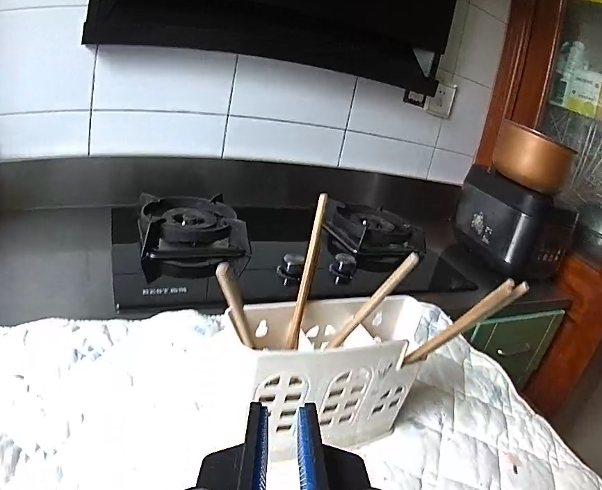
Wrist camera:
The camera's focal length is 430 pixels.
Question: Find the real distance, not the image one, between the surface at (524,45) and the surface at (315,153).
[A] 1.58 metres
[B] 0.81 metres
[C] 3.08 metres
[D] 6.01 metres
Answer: [B]

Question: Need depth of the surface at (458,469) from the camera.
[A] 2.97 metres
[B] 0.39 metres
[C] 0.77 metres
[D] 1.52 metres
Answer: [B]

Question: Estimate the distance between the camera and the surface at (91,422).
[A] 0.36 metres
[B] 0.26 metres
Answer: [A]

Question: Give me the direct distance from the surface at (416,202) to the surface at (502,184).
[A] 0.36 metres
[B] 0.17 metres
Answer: [A]

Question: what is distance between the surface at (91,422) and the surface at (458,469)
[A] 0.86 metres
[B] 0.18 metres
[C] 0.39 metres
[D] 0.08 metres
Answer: [C]

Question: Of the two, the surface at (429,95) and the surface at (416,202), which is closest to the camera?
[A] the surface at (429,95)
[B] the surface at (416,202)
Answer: [A]

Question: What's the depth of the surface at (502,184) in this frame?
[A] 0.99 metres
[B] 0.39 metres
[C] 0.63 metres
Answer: [A]

